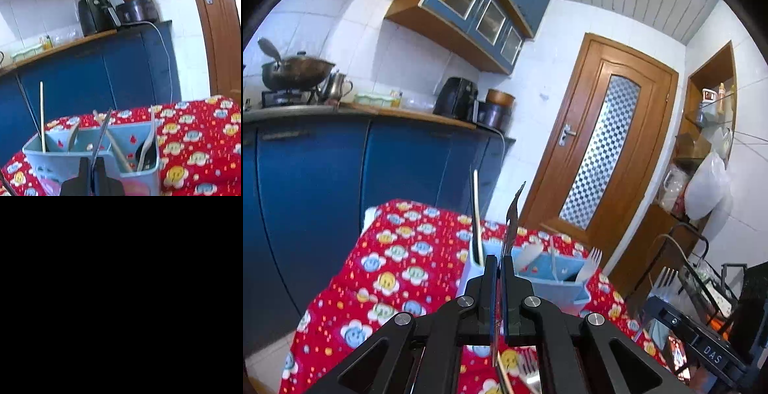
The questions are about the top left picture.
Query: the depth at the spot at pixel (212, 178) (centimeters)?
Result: 26.6 cm.
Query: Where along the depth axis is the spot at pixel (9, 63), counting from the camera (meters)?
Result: Roughly 1.130 m.
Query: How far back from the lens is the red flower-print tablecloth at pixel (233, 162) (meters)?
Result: The camera is 0.274 m from the red flower-print tablecloth at pixel (233, 162).
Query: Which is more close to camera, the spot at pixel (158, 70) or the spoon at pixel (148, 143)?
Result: The spoon at pixel (148, 143) is the nearer one.
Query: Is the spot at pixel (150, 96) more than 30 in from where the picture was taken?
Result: yes
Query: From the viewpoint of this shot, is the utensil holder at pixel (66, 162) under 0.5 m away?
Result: yes
